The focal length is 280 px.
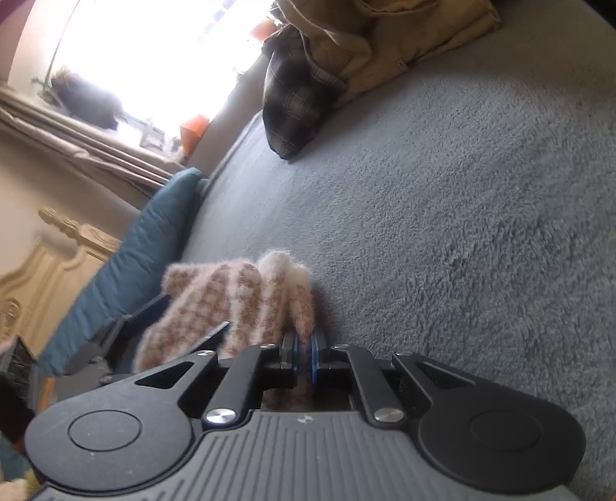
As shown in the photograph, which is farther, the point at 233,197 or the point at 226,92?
the point at 226,92

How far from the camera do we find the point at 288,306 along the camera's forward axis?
142mm

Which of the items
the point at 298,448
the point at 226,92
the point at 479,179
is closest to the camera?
the point at 298,448

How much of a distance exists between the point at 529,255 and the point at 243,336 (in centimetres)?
13.0

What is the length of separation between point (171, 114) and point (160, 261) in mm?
1840

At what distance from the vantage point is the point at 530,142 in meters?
0.09

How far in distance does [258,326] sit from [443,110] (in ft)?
0.57

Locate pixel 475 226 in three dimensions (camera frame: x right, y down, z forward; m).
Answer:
(0.075, -0.016, 0.108)

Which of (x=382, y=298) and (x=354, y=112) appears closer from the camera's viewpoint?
(x=382, y=298)

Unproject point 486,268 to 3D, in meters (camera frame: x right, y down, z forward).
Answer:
(0.072, 0.002, 0.097)

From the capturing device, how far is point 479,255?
0.10 m

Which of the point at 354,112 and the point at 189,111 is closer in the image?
the point at 354,112

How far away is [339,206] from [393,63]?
165 millimetres

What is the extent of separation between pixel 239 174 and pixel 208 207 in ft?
0.65

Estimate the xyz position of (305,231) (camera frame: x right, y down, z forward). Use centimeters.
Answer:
(0.2, -2.4, 23.1)

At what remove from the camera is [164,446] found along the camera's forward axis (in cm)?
4.1

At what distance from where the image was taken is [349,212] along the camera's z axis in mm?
192

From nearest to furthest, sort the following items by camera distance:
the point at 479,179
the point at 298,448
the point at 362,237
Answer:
the point at 298,448 < the point at 479,179 < the point at 362,237

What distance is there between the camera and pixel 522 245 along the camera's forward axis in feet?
0.28

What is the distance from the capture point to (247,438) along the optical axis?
1.87 inches

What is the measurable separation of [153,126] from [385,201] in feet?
7.72

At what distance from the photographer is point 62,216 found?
3.701 ft

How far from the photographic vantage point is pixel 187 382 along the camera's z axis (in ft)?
0.22
